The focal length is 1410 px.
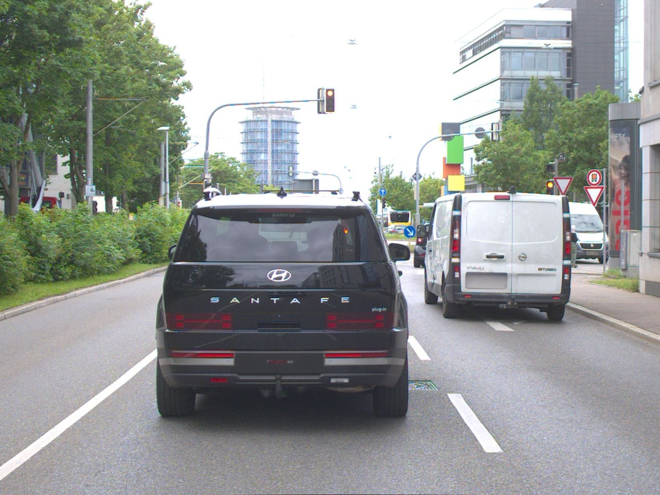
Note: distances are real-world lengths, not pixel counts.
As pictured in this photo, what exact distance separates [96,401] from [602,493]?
17.5 feet

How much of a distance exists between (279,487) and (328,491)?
12.6 inches

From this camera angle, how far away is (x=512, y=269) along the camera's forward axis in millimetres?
20649

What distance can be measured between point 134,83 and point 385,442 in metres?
60.1

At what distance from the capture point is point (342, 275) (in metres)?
9.55

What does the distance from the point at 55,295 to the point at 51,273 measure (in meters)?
2.62

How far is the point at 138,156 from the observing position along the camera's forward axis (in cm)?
7819

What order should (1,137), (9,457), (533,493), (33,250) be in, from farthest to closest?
(1,137) → (33,250) → (9,457) → (533,493)

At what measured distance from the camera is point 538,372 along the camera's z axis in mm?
14512

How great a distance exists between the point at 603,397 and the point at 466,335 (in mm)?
6524

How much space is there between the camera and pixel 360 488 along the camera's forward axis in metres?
8.25

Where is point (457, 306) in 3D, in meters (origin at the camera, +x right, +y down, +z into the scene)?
(1.94, 0.90, 21.61)

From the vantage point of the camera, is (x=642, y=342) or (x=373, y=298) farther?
(x=642, y=342)

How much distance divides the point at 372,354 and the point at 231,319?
3.20 ft

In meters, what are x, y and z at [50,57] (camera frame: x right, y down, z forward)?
(-9.43, -6.36, 47.74)

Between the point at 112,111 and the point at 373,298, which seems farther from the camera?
the point at 112,111

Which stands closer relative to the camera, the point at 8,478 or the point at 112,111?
the point at 8,478

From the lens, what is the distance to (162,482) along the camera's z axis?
8.40 meters

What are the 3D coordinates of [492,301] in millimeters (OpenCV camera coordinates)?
(2378, 786, 20633)

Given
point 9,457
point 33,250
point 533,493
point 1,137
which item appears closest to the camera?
point 533,493

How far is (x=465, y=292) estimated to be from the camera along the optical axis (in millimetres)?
20685

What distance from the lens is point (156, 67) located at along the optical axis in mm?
73761

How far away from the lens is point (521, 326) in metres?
20.6
